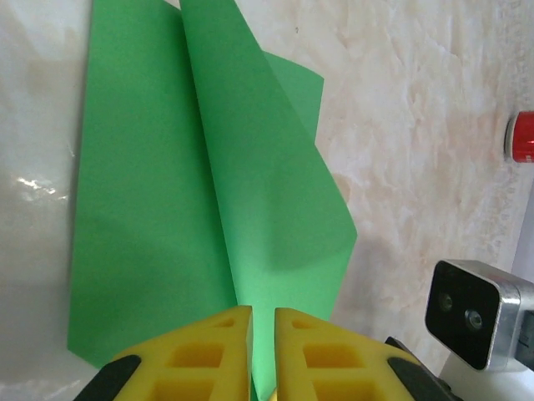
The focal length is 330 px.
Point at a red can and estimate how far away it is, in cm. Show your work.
Position in the image: (520, 129)
Opposite edges: (519, 112), (519, 162)
Span in pixels = 162 - 112 = 50 px
Physical span ≈ 6.3 cm
Depth = focal length · physical span / span in pixels = 330 · 6.3 / 50 = 41.6 cm
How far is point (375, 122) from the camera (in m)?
0.191
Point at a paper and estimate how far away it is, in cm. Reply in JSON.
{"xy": [188, 234], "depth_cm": 11.1}
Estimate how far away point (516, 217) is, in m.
0.545
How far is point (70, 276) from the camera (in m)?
0.091
